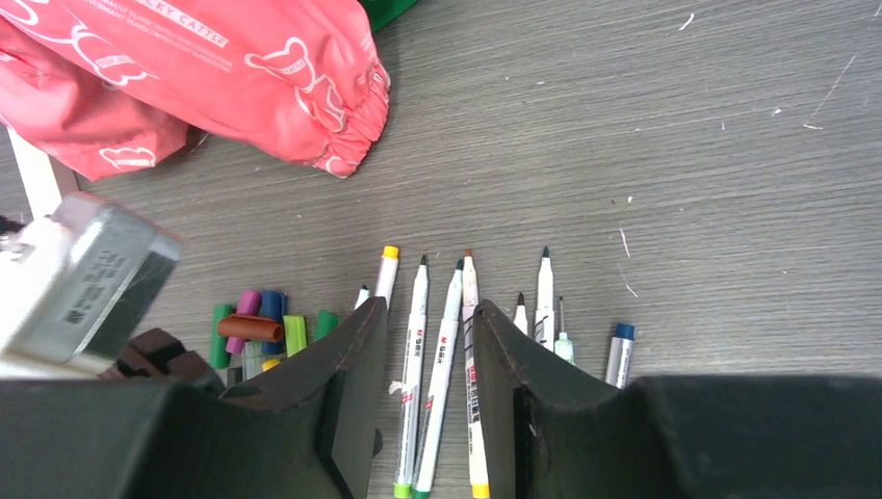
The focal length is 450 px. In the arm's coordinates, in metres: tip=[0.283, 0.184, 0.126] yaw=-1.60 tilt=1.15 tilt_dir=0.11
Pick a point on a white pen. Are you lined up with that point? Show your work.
White pen: pixel (412, 376)
Going straight down, the gripper lands at: (489, 334)
Error right in the image ~ -0.043 m
Error up in the image ~ -0.023 m
Image right, in the arm's axes = (cos(yaw), sin(yaw)) = (cos(-1.60), sin(-1.60)) = (-0.029, -1.000)
Image up, in the arm's axes = (-sin(yaw), cos(yaw)) = (1.000, -0.029)
Move = error right * image right + error up * image up = -0.043 * (-0.029, -1.000) + (-0.023) * (1.000, -0.029) = (-0.022, 0.044) m
Goal = tip + move = (0.283, 0.184) + (-0.022, 0.044) = (0.261, 0.228) m
Distance to move = sqrt((-0.022)**2 + 0.044**2) = 0.049 m
Lined up (within 0.02 m)? 0.049 >= 0.02, so no
